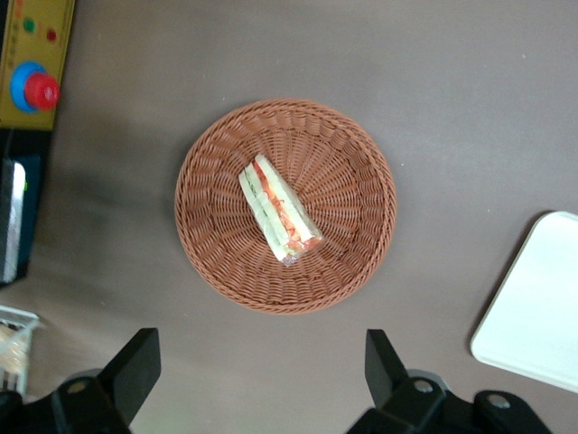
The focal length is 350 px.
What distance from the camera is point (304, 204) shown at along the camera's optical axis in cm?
49.4

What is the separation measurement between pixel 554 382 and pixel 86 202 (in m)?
0.81

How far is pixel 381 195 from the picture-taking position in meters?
0.46

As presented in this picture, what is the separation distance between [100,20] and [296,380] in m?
0.61

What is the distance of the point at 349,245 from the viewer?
0.52 meters

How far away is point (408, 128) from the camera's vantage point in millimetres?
487

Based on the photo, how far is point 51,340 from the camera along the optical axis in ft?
1.93

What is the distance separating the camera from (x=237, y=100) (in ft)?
1.58

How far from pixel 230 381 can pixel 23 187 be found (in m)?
0.42

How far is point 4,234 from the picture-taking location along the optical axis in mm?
411

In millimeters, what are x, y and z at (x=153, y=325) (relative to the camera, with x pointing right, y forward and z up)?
(-229, 576, -170)

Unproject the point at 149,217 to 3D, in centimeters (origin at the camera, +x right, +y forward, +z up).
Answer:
(-21.5, 52.8, 0.6)

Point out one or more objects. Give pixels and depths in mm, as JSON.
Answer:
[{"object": "sandwich", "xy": [277, 218], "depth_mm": 414}, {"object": "round reddish-brown basket", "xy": [208, 244], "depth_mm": 505}, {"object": "cream tray", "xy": [541, 298], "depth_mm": 546}, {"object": "red stop button", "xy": [42, 91], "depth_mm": 404}]

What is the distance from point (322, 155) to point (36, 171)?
1.231ft

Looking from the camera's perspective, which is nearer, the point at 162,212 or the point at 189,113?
the point at 189,113

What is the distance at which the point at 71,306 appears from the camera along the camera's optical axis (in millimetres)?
570

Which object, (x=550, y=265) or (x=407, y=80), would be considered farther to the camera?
(x=550, y=265)
